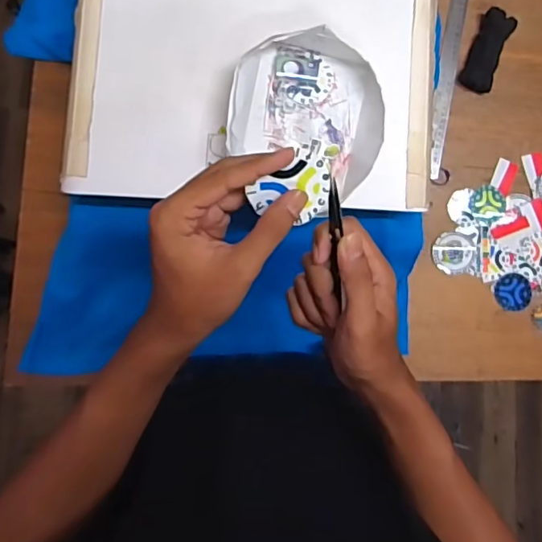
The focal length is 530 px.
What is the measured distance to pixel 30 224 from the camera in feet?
2.393

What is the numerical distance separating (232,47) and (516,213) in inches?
18.82

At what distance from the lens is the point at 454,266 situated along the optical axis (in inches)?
29.81

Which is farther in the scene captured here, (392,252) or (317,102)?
(392,252)

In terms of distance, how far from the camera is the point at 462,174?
0.758 m

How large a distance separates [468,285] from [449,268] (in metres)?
0.039

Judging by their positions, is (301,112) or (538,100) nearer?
(301,112)

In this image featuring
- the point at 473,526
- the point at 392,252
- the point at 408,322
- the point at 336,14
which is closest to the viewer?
the point at 473,526

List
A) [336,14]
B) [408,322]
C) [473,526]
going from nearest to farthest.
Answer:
1. [473,526]
2. [336,14]
3. [408,322]

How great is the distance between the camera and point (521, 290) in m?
0.762

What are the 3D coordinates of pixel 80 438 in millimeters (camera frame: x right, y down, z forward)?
(-122, 105, 391)

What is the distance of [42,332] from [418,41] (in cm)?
58.2

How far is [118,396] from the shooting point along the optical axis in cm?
38.6

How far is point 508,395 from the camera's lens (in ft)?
5.219

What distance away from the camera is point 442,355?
30.03 inches

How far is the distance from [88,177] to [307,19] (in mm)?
294

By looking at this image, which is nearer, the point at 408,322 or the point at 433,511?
the point at 433,511

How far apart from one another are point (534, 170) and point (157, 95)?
55.5cm

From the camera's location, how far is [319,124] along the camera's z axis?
0.567 m

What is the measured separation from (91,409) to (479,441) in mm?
1472

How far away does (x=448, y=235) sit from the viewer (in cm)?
75.8

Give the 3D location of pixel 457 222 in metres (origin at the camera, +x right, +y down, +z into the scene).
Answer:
(0.276, -0.073, 0.760)

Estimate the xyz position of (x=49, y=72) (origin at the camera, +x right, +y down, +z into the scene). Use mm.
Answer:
(-299, -273, 722)
